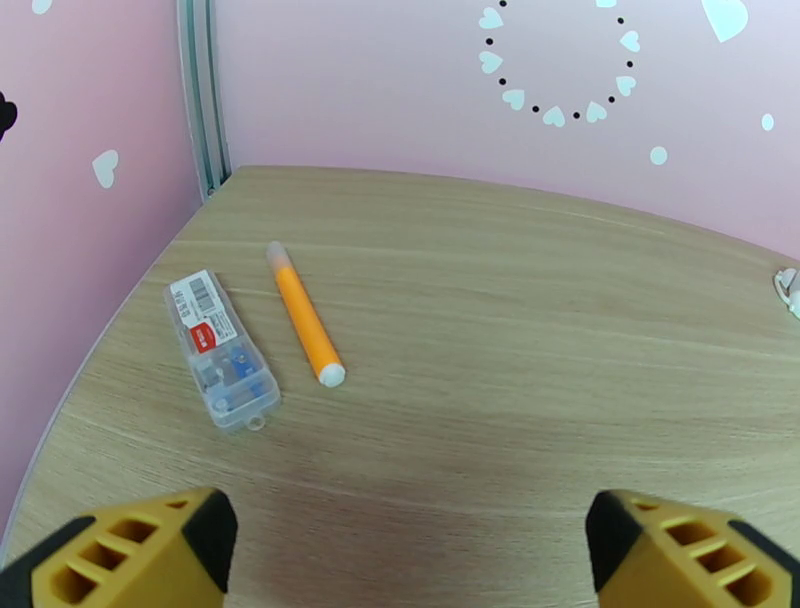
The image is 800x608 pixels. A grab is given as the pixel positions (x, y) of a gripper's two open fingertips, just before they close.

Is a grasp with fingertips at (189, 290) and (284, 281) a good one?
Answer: No

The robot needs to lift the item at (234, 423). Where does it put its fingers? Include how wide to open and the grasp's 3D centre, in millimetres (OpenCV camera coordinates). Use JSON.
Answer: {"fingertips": [[172, 367], [259, 326]], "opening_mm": 63, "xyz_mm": [-115, 21, 240]}

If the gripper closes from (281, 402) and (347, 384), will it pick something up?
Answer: No

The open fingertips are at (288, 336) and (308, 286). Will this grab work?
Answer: No

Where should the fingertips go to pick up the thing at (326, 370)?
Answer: [[271, 317], [324, 301]]

